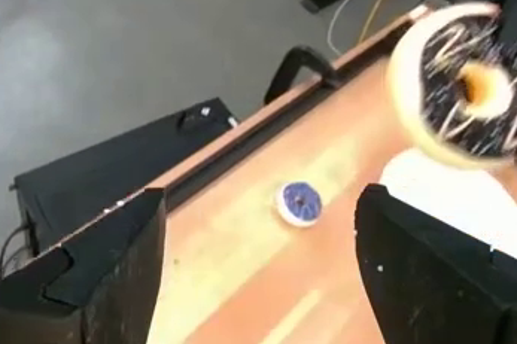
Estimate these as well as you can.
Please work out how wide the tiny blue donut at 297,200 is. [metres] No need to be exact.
approximately 0.05 m
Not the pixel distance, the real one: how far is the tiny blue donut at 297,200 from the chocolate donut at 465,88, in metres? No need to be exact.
approximately 0.29 m
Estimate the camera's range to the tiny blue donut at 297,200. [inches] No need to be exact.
approximately 20 in
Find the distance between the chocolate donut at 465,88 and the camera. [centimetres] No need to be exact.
approximately 25 cm
